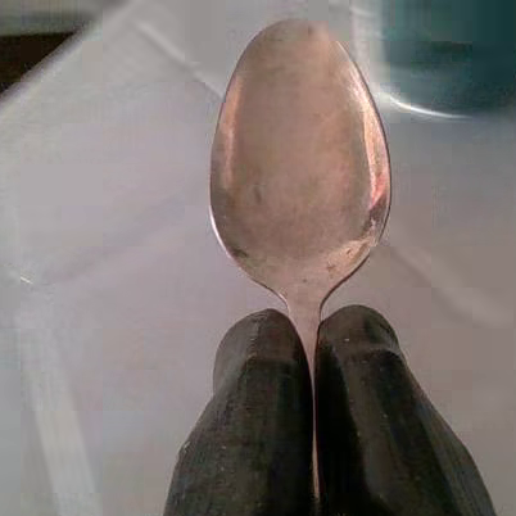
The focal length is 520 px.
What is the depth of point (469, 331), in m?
0.120
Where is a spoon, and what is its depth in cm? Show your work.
Pixel: (299, 161)
Opposite edges: (211, 201), (389, 201)
Size in the image = 389 - 211 = 178 px
Real size: about 4.1 cm
Distance = focal length * real size / size in the image = 520 * 4.1 / 178 = 12.0 cm
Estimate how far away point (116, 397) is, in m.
0.121
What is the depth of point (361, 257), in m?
0.115
